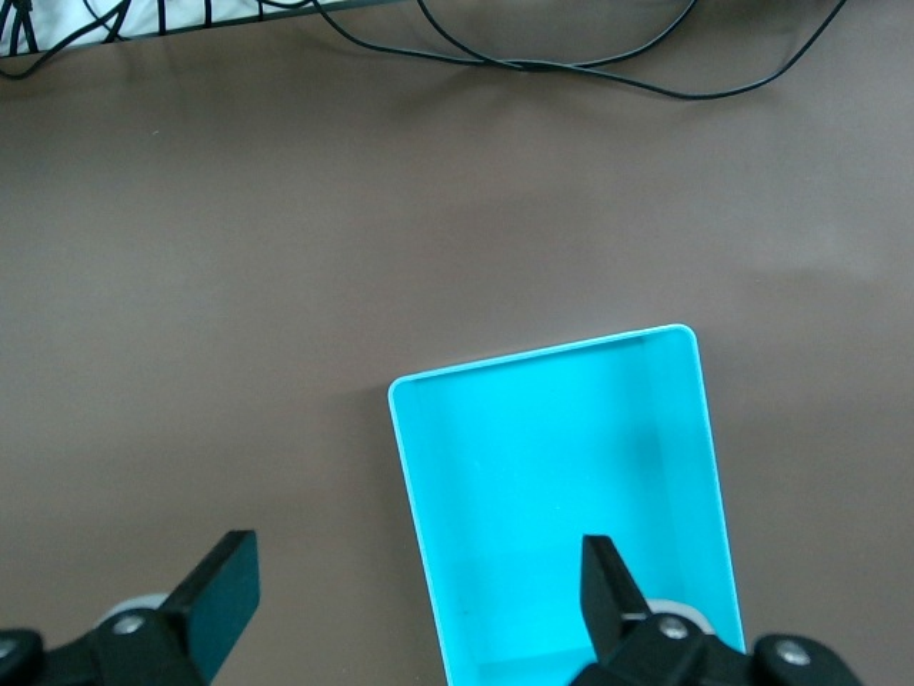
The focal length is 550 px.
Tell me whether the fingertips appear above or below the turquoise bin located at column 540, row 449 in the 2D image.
Below
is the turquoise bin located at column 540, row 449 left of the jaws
No
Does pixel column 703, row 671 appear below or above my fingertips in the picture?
Below
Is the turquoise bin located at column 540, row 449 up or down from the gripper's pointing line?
Down
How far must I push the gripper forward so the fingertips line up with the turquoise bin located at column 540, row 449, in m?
About 0.354 meters
